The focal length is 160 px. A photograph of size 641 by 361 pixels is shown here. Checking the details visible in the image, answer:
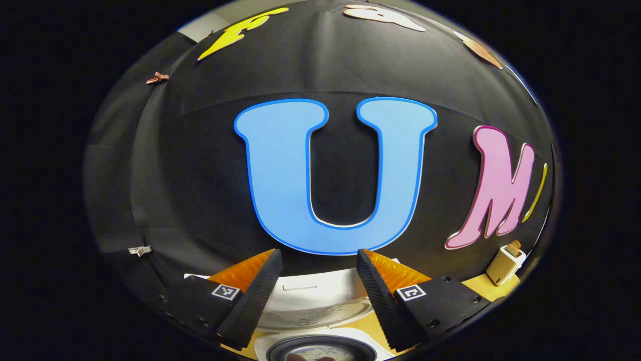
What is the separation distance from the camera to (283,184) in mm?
265

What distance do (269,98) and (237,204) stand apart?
24.0 centimetres

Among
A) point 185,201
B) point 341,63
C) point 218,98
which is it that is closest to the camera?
point 341,63

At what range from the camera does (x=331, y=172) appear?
25.2 centimetres

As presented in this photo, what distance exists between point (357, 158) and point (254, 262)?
0.686 feet

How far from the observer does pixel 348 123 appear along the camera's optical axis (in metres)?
0.23

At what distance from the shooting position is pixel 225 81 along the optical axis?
0.23m

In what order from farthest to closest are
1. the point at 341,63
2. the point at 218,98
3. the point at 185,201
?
the point at 185,201 > the point at 218,98 > the point at 341,63

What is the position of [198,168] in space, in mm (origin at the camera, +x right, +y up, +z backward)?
(-282, 40, -289)

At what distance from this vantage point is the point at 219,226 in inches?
12.78

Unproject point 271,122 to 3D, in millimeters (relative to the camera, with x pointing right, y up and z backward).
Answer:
(-82, 117, -239)

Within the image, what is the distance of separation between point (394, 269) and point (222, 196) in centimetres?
33.7

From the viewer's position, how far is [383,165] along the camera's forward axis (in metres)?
0.23

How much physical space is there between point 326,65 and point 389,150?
0.20 meters

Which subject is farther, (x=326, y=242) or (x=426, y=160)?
(x=326, y=242)

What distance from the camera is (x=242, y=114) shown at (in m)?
0.24

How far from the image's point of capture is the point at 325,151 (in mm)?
245

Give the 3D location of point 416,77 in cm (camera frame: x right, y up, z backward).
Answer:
(16.8, 21.2, -18.4)

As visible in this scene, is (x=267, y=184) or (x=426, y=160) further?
(x=267, y=184)

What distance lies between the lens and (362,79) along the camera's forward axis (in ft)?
0.67

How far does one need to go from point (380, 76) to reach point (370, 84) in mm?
29

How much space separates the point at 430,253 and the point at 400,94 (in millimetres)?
367
